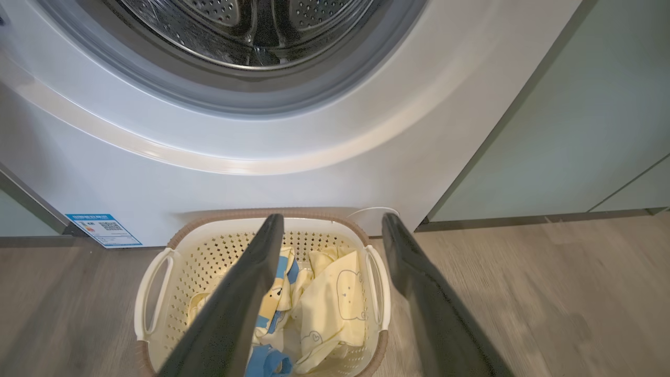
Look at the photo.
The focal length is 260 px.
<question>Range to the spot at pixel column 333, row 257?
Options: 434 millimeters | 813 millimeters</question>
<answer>434 millimeters</answer>
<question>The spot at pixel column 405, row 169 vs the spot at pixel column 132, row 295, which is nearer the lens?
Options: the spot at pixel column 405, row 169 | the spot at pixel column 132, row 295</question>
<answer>the spot at pixel column 405, row 169</answer>
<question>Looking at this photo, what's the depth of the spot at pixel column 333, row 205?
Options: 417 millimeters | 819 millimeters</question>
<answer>417 millimeters</answer>
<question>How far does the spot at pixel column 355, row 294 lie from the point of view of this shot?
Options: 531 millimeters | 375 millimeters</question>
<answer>375 millimeters</answer>
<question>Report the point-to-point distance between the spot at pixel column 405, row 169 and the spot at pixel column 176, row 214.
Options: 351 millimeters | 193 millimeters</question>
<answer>351 millimeters</answer>
